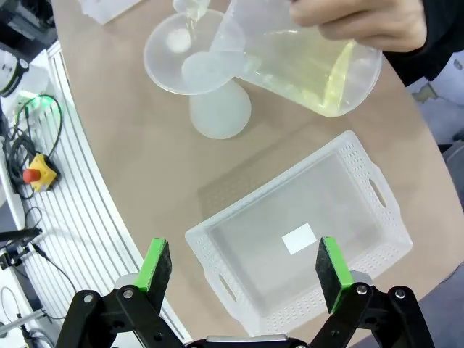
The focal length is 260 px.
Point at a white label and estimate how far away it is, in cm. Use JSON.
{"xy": [299, 239], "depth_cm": 42.6}
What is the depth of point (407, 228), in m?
0.41
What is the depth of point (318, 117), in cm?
43.4
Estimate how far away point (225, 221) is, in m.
0.44
